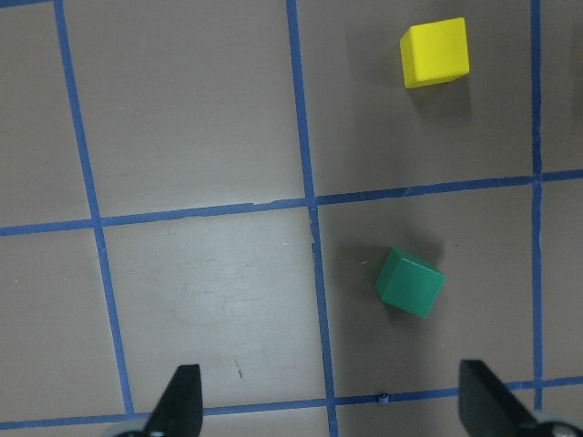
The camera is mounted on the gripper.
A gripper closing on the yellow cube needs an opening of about 6 cm.
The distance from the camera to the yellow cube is 38 cm.
